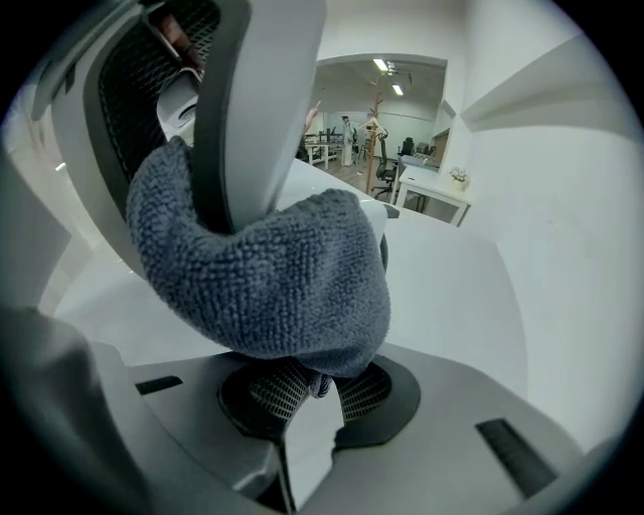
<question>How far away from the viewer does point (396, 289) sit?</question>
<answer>The distance between the lens and point (396, 289) is 14 in.</answer>
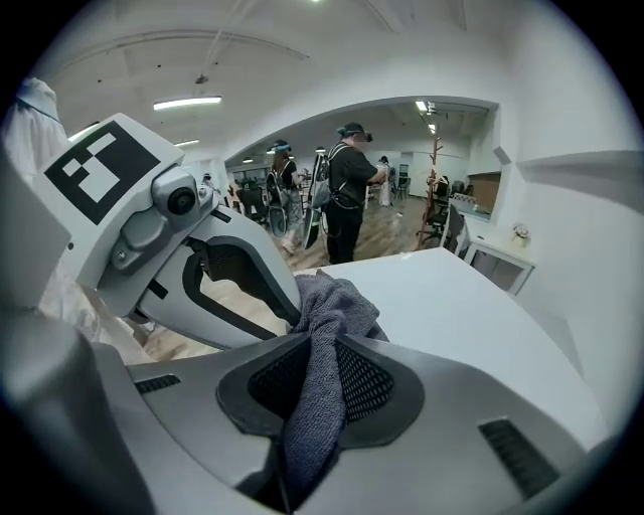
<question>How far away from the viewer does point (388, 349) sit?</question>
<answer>The distance between the lens and point (388, 349) is 3 in.</answer>
